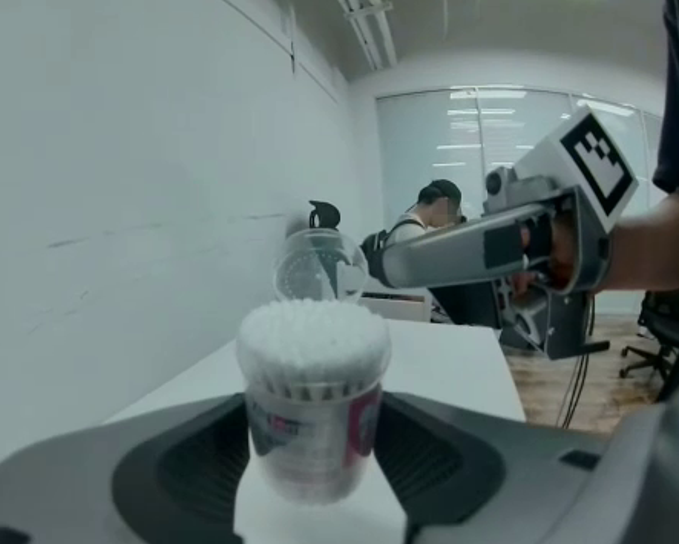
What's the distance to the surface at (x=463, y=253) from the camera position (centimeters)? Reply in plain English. Seen from the camera, the surface at (x=463, y=253) lies at a depth of 11.4 centimeters.
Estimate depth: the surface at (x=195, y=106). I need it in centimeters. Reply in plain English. In this image, the depth of the surface at (x=195, y=106) is roughly 61.6 centimeters.
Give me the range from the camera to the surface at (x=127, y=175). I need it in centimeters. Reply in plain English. The surface at (x=127, y=175) sits 44.3 centimeters from the camera.
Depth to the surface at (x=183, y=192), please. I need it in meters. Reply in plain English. The distance between the lens and the surface at (x=183, y=192) is 0.615 meters.
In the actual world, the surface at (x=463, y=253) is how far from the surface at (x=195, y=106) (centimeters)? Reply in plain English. Measured point to point, the surface at (x=463, y=253) and the surface at (x=195, y=106) are 93.8 centimeters apart.
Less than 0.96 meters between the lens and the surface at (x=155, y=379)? Yes.
